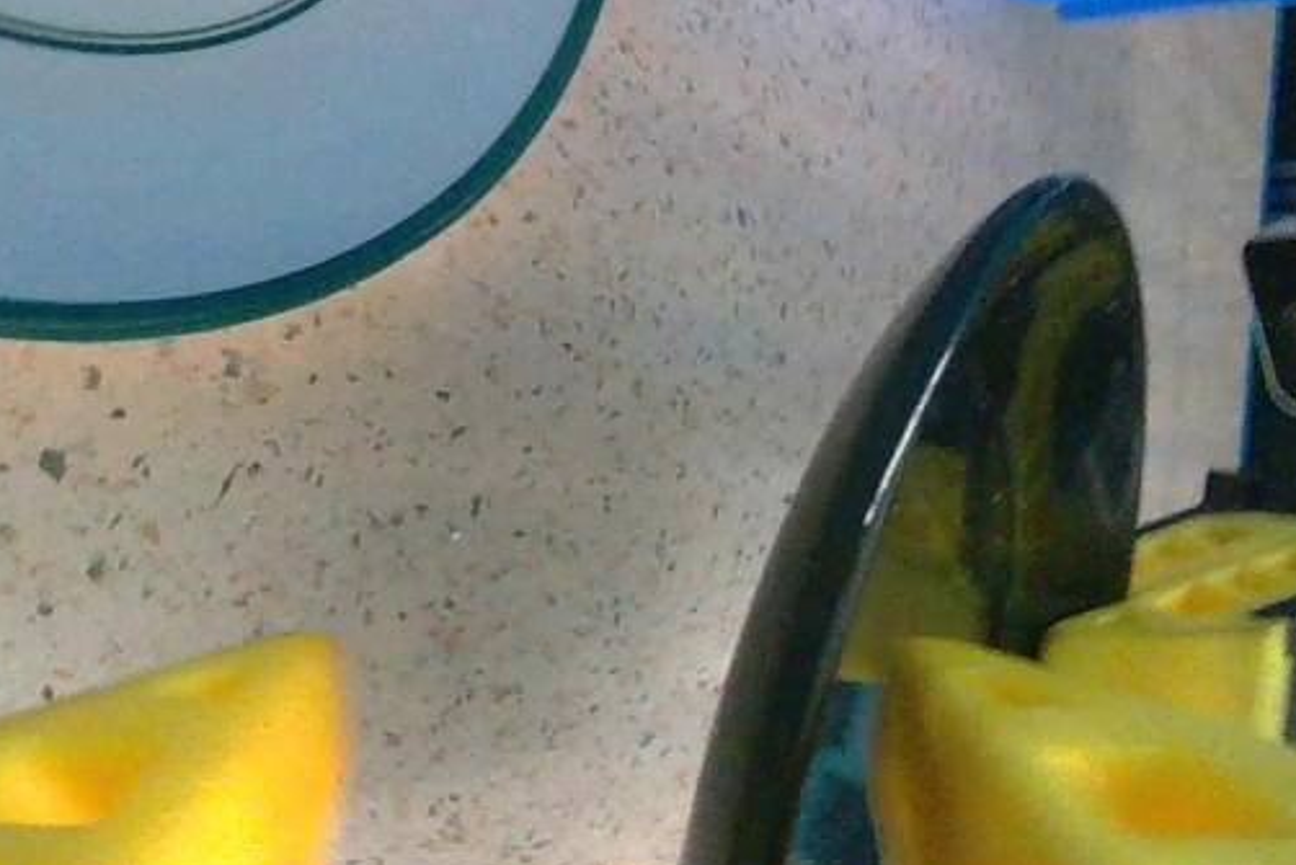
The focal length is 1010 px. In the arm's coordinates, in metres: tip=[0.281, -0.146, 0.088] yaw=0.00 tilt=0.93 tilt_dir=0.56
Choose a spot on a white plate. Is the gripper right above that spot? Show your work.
White plate: at (171, 6)
Going straight down, the gripper lands at: (210, 547)
Offset right in the image ≈ -0.006 m
Offset up in the image ≈ 0.076 m
Image right, in the arm's axes = (cos(yaw), sin(yaw)) = (cos(0.00), sin(0.00)) = (1.000, 0.000)
Image up, in the arm's axes = (-sin(yaw), cos(yaw)) = (0.000, 1.000)
Move = offset right × image right + offset up × image up = -0.006 × (1.000, 0.000) + 0.076 × (0.000, 1.000) = (-0.006, 0.076) m
Goal = tip + move = (0.281, -0.146) + (-0.006, 0.076) = (0.275, -0.070) m
Length of the move = √((-0.006)² + 0.076²) = 0.076 m
Lined up (within 0.02 m)? 0.076 ≥ 0.02, so no
